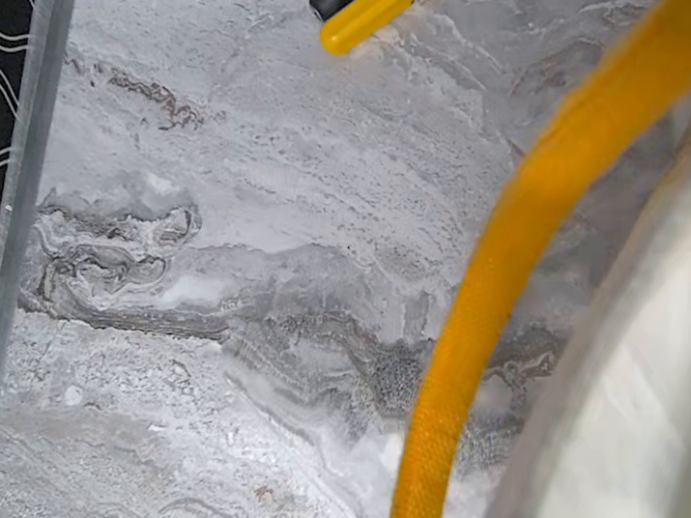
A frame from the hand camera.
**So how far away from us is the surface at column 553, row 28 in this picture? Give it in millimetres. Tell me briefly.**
Looking through the camera, the surface at column 553, row 28 is about 333 mm away.

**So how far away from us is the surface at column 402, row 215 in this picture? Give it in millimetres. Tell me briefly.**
Looking through the camera, the surface at column 402, row 215 is about 334 mm away.

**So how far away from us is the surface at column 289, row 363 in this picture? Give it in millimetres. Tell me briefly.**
Looking through the camera, the surface at column 289, row 363 is about 334 mm away.

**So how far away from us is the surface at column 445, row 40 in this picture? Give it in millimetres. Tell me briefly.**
Looking through the camera, the surface at column 445, row 40 is about 353 mm away.

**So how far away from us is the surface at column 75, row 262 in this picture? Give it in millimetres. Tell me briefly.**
Looking through the camera, the surface at column 75, row 262 is about 402 mm away.

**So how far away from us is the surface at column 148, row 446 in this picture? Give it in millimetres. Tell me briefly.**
Looking through the camera, the surface at column 148, row 446 is about 350 mm away.

